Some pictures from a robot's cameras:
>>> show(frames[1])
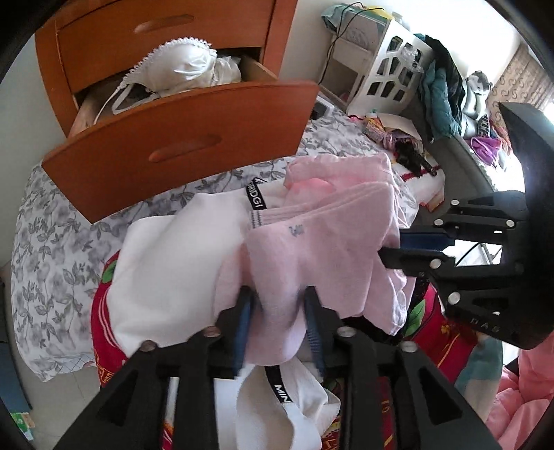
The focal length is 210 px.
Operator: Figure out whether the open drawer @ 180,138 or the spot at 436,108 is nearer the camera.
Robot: open drawer @ 180,138
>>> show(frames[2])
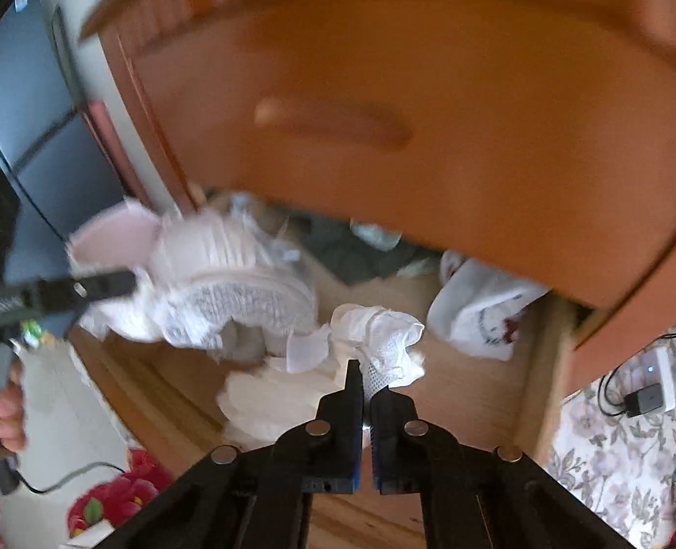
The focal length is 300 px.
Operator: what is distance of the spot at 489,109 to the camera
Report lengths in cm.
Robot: 9.6
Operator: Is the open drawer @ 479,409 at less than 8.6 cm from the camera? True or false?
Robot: False.
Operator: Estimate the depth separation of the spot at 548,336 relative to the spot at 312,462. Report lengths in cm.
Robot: 12.6
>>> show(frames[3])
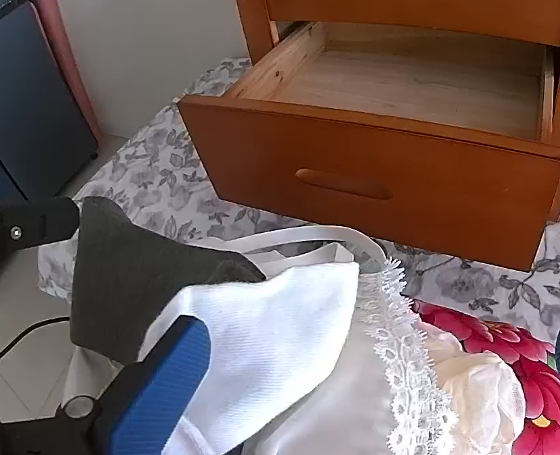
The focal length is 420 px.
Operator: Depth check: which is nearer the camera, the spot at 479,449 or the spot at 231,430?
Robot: spot at 231,430
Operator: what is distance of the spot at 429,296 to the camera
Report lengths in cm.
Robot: 49.7
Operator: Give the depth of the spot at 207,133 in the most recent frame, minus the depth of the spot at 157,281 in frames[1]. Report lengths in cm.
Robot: 33.7
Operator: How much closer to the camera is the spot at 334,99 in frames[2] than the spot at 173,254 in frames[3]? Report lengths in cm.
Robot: 9.4
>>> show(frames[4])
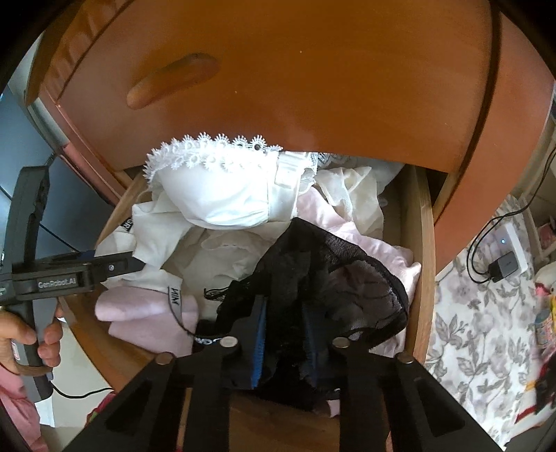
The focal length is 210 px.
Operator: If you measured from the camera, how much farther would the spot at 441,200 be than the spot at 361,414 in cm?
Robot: 8.1
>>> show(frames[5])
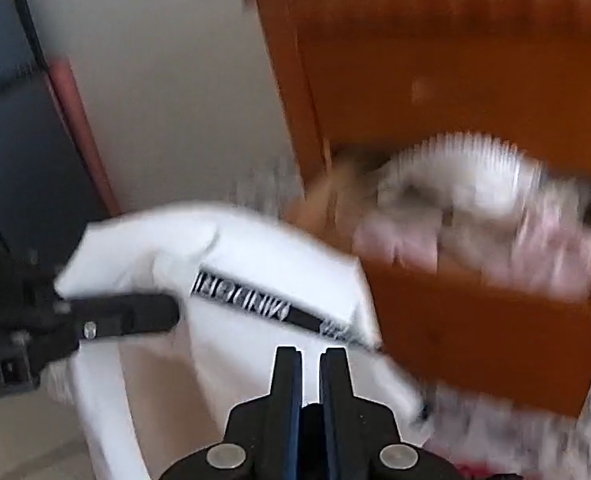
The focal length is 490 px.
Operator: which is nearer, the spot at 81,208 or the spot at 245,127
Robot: spot at 245,127
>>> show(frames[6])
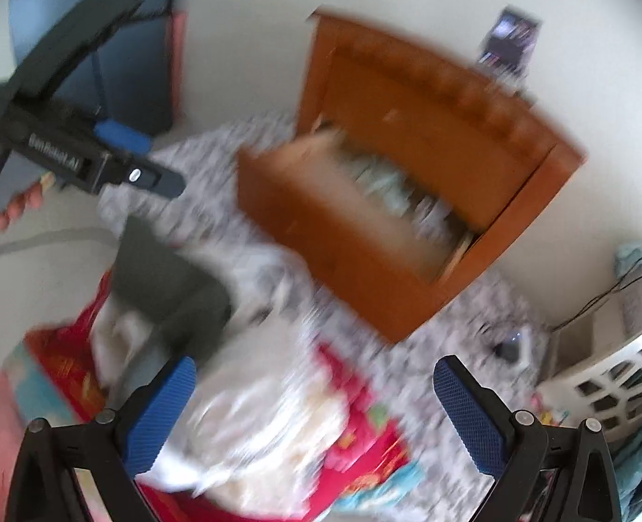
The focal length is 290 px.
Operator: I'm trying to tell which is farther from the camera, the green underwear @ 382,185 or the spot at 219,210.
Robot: spot at 219,210
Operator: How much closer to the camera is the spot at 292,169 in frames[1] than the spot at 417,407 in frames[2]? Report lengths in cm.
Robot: 5.3
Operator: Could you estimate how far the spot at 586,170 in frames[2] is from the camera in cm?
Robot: 8.7
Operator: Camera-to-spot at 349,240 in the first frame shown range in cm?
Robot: 12.8
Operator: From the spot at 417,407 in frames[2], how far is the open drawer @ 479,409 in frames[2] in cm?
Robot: 5.2
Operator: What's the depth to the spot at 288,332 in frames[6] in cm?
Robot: 22.8
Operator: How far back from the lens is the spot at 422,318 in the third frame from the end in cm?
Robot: 10.1
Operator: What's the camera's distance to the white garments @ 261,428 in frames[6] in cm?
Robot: 16.3
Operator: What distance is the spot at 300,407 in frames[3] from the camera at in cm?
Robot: 13.0
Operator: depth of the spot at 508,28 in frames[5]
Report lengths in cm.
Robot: 40.2
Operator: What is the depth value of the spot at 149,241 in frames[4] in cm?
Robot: 15.1
